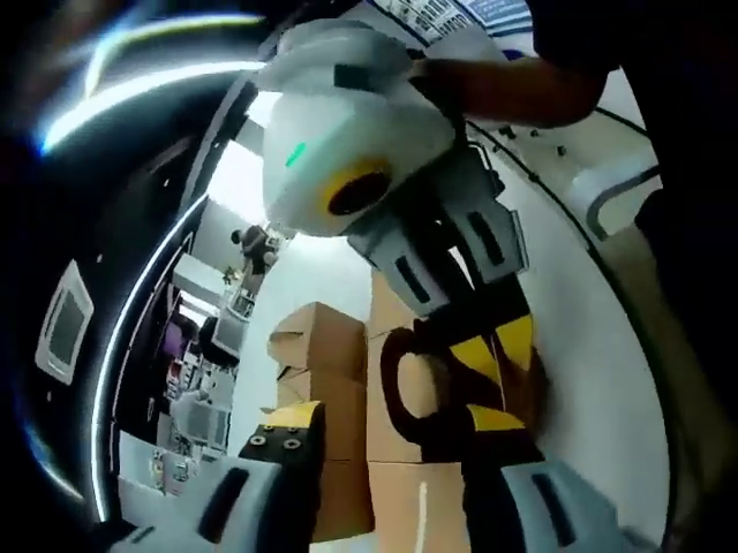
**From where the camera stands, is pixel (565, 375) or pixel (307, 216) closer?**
pixel (307, 216)

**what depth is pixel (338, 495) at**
~18.4 centimetres

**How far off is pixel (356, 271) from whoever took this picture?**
~45.0 centimetres

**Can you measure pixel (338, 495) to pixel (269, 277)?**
~121.6 centimetres

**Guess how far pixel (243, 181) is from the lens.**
~371.0 centimetres

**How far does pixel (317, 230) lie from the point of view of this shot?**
~8.9 centimetres

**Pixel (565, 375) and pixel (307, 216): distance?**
~19.4 centimetres

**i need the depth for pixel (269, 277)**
~120.4 centimetres

